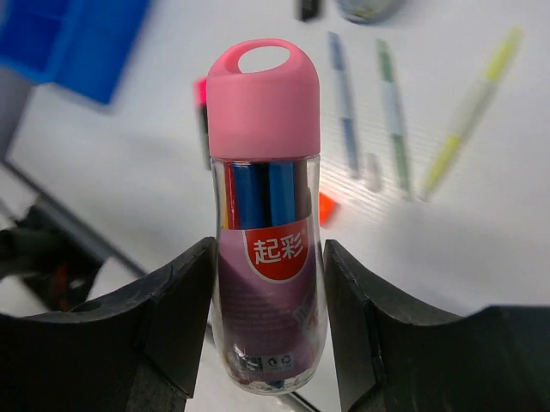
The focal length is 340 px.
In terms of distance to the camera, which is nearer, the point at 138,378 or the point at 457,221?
the point at 138,378

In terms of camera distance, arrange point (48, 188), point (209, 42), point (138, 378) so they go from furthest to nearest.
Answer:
1. point (48, 188)
2. point (209, 42)
3. point (138, 378)

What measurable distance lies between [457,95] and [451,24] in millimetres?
63

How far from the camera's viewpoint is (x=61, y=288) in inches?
17.71

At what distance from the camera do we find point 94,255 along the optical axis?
431mm

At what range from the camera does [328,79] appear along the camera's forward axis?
318 millimetres

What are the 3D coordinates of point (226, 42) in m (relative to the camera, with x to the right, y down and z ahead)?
(-0.065, -0.186, 0.387)

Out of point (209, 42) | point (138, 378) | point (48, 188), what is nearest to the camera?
point (138, 378)

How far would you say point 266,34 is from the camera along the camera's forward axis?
361 millimetres

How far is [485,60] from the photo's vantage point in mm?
258

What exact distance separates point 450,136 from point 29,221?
1.885 ft

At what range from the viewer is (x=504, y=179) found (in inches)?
9.46

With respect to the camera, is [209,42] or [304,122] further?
[209,42]

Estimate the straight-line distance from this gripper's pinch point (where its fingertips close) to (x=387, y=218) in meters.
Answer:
0.155

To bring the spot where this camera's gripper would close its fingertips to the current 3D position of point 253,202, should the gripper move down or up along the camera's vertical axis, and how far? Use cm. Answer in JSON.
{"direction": "up", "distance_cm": 1.9}

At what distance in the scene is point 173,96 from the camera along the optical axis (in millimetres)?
415

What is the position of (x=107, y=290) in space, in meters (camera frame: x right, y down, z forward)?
(-0.213, 0.106, 0.407)

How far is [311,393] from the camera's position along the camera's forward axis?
0.922 ft

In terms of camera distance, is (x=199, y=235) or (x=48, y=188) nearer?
(x=199, y=235)

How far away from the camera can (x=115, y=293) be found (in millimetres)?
86

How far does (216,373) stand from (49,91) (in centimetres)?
53.4

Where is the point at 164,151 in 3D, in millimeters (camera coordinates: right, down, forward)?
(-143, -63, 407)

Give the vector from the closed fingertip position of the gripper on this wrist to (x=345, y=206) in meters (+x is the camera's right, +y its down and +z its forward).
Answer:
(0.061, -0.017, 0.143)

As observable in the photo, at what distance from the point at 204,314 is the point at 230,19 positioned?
373 mm

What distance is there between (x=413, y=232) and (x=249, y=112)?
202mm

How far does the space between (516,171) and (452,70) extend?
94mm

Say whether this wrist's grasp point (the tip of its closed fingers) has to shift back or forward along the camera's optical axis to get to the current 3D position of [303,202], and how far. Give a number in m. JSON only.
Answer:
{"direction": "back", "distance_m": 0.033}
